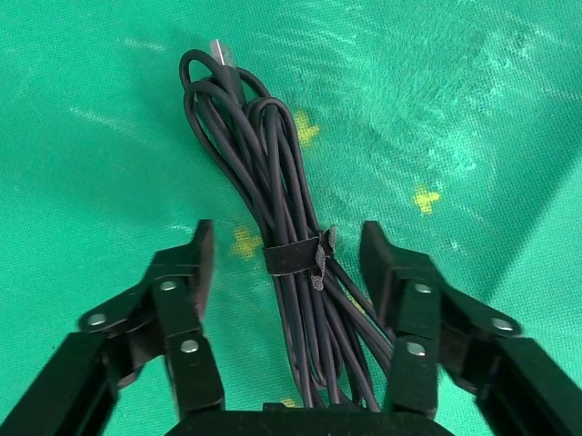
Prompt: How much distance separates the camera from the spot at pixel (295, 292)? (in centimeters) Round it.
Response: The depth is 16 cm.

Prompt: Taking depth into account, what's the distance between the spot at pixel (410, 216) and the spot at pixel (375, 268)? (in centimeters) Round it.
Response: That's roughly 5 cm.

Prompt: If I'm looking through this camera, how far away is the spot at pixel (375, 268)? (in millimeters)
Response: Close to 146 mm.

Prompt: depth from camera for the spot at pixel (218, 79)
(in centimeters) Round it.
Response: 16 cm from the camera.

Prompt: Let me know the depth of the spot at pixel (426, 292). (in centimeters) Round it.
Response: 12 cm from the camera.

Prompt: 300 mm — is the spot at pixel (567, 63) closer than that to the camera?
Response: yes

